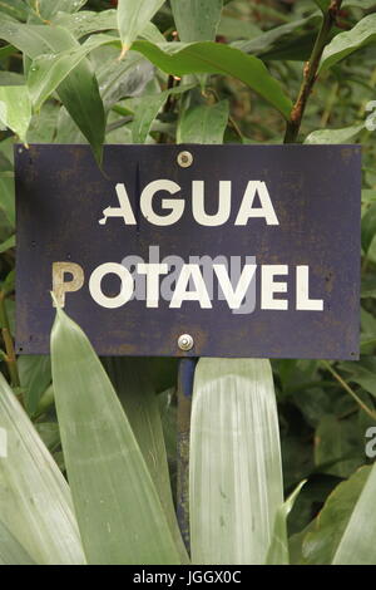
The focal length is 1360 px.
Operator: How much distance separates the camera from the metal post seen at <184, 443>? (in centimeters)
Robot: 158.0cm.
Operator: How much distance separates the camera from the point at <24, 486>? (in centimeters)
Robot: 146.4cm.
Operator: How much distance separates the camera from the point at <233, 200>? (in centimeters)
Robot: 153.3cm.
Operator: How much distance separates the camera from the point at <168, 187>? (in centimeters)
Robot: 153.8cm.
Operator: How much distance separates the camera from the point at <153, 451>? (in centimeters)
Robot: 163.2cm.
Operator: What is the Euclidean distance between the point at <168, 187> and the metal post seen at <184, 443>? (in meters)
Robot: 0.297m.
